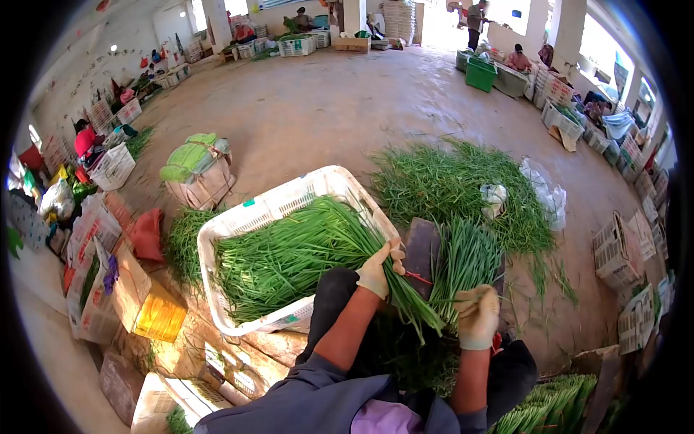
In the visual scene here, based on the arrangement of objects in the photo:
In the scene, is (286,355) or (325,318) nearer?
(325,318)

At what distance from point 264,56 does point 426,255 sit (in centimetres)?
452.5

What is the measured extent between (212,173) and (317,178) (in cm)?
73.6

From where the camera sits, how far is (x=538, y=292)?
83.6 cm

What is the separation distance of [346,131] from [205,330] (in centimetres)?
161.5

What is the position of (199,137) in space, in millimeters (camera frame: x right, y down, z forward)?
(-868, -486, 1058)

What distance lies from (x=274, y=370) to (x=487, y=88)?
354.0 centimetres

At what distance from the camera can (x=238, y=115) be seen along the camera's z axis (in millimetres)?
1881

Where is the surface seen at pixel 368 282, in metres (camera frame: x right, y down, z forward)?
(0.052, 0.141, 0.477)

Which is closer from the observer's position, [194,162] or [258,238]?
[258,238]

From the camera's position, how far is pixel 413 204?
46.66 inches

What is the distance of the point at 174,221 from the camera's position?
46.66 inches

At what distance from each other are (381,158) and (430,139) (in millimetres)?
490

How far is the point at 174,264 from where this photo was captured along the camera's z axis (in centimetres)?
104.1

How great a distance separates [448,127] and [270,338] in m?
1.961

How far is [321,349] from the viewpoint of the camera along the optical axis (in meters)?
0.416

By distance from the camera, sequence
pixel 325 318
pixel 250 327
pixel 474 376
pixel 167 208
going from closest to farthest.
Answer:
pixel 474 376, pixel 325 318, pixel 250 327, pixel 167 208

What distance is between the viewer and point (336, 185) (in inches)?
38.37

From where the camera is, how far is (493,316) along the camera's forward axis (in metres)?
0.317

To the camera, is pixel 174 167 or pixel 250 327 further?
pixel 174 167

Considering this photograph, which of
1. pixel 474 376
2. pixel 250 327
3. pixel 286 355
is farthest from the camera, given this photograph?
pixel 286 355

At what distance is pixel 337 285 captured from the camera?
500 mm

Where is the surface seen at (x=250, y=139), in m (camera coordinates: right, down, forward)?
(-0.779, -0.648, 1.623)
